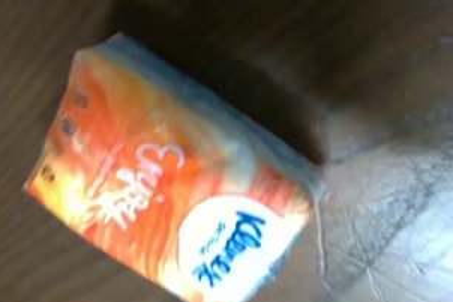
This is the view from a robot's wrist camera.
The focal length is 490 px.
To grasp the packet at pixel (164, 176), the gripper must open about 0.069 m.
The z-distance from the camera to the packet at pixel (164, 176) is 0.125 m.
